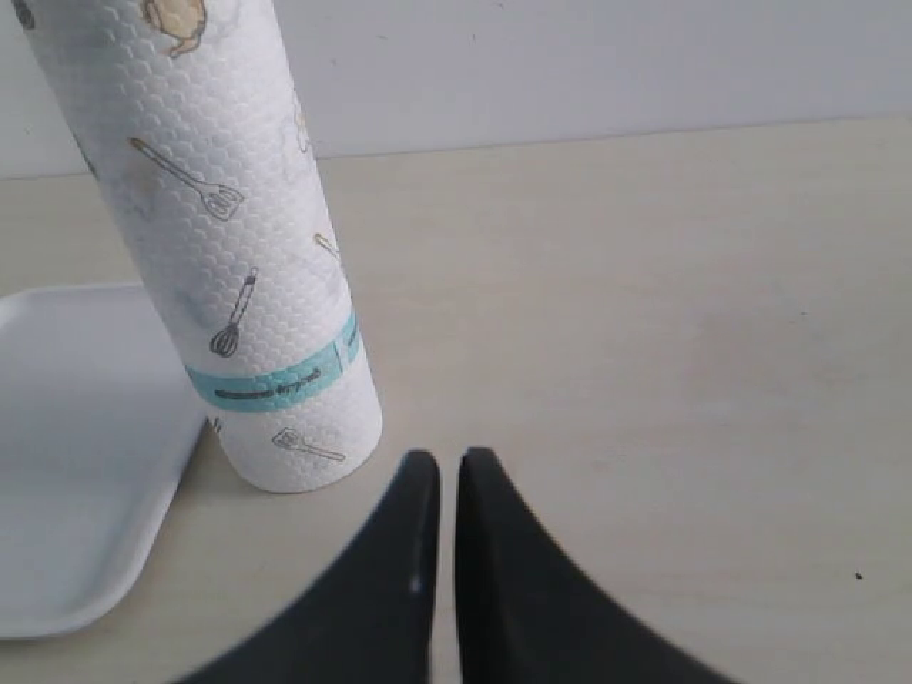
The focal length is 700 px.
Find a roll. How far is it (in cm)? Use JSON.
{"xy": [175, 93], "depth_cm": 22.6}
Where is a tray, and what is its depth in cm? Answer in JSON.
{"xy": [103, 416], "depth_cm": 40.2}
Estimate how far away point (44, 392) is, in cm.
42.5
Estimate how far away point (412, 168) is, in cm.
64.6
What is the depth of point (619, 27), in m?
0.601
